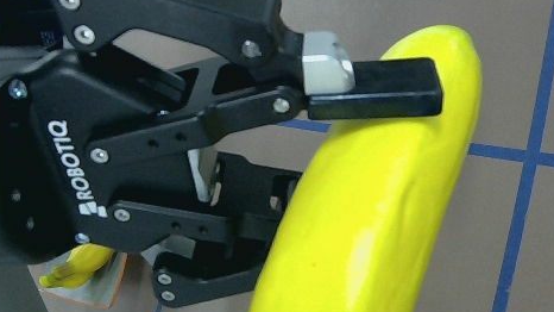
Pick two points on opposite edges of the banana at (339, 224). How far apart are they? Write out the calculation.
Physical size: about 3.8 cm
Endpoints: (288, 209), (431, 251)
Apparent size = sqrt((431 - 288)^2 + (251 - 209)^2) = 149 px
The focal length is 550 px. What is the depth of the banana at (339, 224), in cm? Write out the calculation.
Depth = focal length * physical size / apparent size = 550 * 3.8 / 149 = 14.0 cm
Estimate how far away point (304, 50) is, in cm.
13.4
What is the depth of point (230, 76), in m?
0.148
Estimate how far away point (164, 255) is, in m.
0.197
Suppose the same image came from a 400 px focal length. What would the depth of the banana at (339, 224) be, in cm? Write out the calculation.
Depth = focal length * physical size / apparent size = 400 * 3.8 / 149 = 10.2 cm
